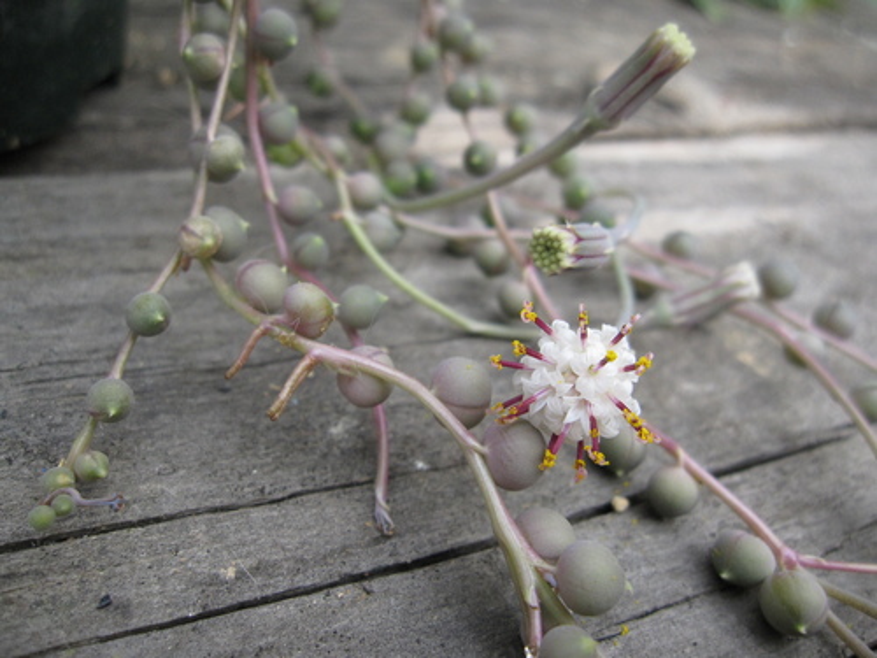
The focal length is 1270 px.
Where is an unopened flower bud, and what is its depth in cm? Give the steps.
Position in the image: (705, 299)
Edges: (641, 323), (756, 278)
Apparent size = sqrt((756 - 641)**2 + (323 - 278)**2) = 123 px
Real size ~ 1.5 cm
Distance from the camera = focal length * real size / apparent size = 1270 * 1.5 / 123 = 15.5 cm
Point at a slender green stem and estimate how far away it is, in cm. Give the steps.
Position in the image: (507, 172)
Edges: (395, 209), (604, 125)
Apparent size = sqrt((604 - 395)**2 + (209 - 125)**2) = 225 px
Real size ~ 2.4 cm
Distance from the camera = focal length * real size / apparent size = 1270 * 2.4 / 225 = 13.5 cm
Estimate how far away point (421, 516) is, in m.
0.130
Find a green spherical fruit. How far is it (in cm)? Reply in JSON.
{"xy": [590, 578], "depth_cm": 11.1}
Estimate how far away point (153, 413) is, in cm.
13.2
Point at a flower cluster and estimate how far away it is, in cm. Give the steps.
Position in the image: (576, 385)
Edges: (523, 309), (613, 436)
Apparent size = sqrt((613 - 523)**2 + (436 - 309)**2) = 156 px
Real size ~ 1.4 cm
Distance from the camera = focal length * real size / apparent size = 1270 * 1.4 / 156 = 11.4 cm
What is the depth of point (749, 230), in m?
0.194
